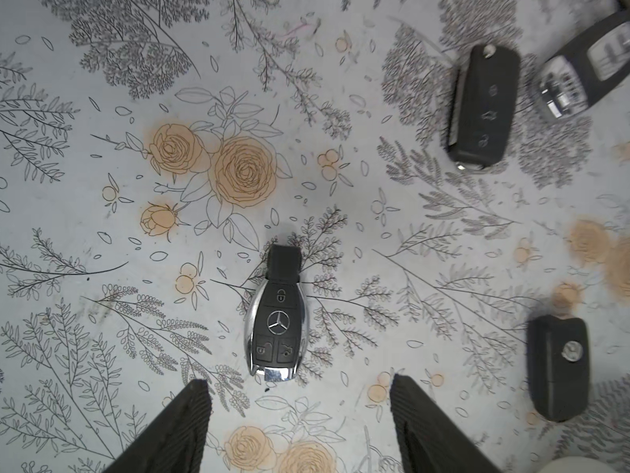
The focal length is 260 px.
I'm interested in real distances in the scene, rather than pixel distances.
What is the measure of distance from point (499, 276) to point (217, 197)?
192mm

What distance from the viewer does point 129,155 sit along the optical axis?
145mm

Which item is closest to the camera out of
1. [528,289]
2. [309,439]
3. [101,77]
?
[101,77]

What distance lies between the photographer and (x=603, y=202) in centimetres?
20.2

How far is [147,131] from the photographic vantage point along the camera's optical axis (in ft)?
0.481

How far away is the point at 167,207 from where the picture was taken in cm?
15.0

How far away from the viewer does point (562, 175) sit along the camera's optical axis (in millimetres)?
196

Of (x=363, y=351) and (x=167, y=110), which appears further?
(x=363, y=351)

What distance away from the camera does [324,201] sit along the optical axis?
0.167 m

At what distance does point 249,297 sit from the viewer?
161 mm

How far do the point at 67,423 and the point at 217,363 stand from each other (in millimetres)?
92

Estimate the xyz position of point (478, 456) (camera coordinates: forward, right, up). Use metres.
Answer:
(0.063, 0.037, -0.047)

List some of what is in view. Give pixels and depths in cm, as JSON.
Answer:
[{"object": "car key", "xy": [275, 323], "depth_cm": 14.9}]

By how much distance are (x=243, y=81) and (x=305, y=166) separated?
5.9 cm

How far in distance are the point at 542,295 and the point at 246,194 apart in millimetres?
212

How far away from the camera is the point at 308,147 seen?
0.163 metres

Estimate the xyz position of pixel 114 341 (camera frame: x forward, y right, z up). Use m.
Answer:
(0.148, -0.119, -0.058)

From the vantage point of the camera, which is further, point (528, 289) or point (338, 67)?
point (528, 289)
